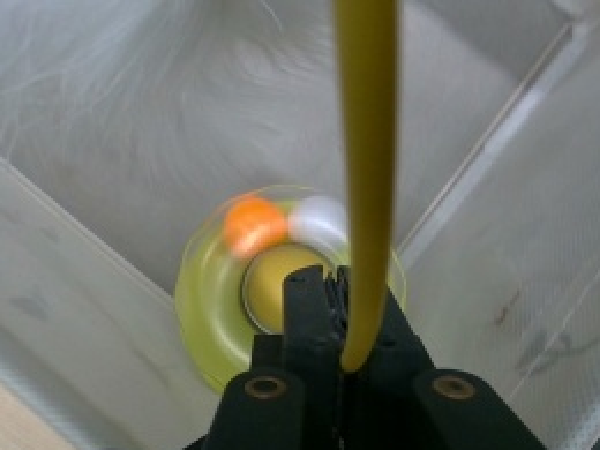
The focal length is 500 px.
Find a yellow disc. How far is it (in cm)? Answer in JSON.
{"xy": [264, 303], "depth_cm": 17.1}
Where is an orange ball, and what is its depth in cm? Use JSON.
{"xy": [257, 225], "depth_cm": 17.0}
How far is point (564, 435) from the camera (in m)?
0.096
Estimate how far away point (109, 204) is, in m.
0.283
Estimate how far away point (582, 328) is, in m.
0.111
